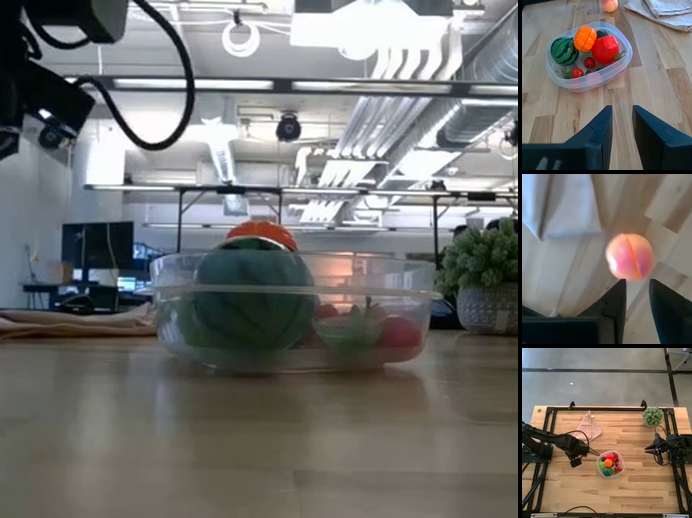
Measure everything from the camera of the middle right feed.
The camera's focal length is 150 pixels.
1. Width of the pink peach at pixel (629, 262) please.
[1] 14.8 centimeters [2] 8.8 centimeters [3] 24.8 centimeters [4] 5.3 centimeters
4
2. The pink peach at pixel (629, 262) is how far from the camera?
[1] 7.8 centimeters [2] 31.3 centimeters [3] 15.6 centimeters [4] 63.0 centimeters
3
